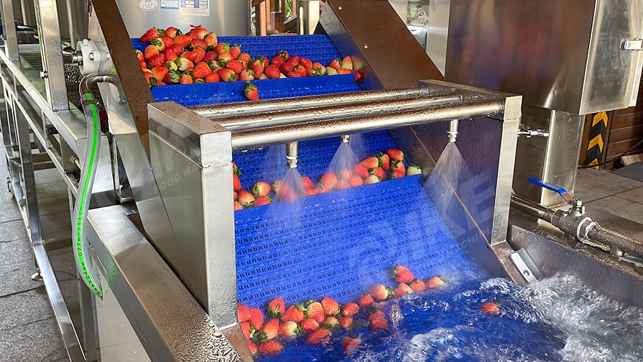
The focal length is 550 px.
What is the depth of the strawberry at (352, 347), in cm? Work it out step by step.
Endpoints: (341, 342), (360, 342)
Physical span ≈ 4.1 cm
Span in pixels = 360 − 341 = 19 px
Depth = focal length × physical span ÷ span in pixels = 550 × 4.1 ÷ 19 = 118.7 cm
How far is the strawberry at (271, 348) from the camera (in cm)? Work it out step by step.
Endpoints: (258, 348), (283, 347)
Physical span ≈ 5.4 cm
Span in pixels = √((283 − 258)² + (348 − 347)²) = 25 px
Depth = focal length × physical span ÷ span in pixels = 550 × 5.4 ÷ 25 = 118.8 cm
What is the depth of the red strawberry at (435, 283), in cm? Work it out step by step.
Endpoints: (426, 286), (445, 281)
Physical span ≈ 5.0 cm
Span in pixels = √((445 − 426)² + (286 − 281)²) = 20 px
Depth = focal length × physical span ÷ span in pixels = 550 × 5.0 ÷ 20 = 137.5 cm
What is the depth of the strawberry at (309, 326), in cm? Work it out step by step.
Endpoints: (300, 325), (319, 325)
Physical span ≈ 4.3 cm
Span in pixels = 319 − 300 = 19 px
Depth = focal length × physical span ÷ span in pixels = 550 × 4.3 ÷ 19 = 124.5 cm
